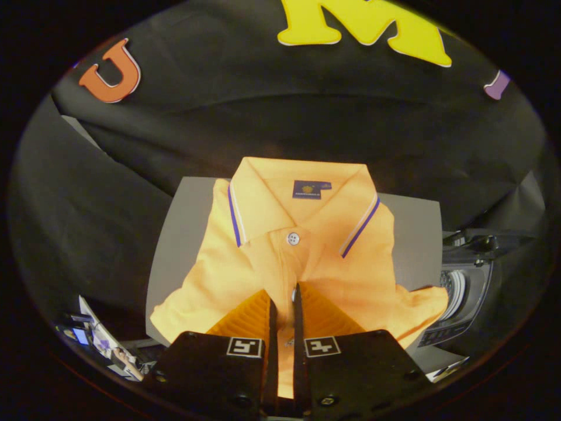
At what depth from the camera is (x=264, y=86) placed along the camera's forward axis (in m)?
0.327

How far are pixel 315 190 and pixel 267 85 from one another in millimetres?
337

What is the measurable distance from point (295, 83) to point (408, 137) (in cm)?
41.4

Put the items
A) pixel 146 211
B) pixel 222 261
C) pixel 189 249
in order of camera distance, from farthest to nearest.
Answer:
pixel 146 211 → pixel 189 249 → pixel 222 261

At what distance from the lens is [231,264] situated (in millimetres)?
146

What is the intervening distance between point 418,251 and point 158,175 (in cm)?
102.1

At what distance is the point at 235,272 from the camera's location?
5.59 inches

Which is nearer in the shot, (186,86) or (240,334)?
(240,334)

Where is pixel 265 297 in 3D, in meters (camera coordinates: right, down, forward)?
(-0.011, 0.069, 0.117)

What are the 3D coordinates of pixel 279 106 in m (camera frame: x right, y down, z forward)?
(-0.005, -0.294, 0.395)

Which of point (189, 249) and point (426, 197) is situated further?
point (426, 197)

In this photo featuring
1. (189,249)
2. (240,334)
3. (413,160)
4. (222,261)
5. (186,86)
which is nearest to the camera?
(240,334)

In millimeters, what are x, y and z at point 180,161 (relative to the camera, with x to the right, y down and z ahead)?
(-421, -234, 682)

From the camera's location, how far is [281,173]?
18.7 cm

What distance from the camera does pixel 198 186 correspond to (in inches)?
11.02

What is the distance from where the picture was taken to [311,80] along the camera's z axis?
29.9 centimetres

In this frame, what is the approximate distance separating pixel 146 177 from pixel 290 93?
833mm

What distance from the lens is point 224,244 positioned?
0.519 ft

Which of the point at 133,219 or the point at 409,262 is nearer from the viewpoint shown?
the point at 409,262

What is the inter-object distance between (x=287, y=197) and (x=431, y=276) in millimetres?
204

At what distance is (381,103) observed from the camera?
1.121 ft

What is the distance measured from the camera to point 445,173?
1.853ft

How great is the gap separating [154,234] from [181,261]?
0.730m
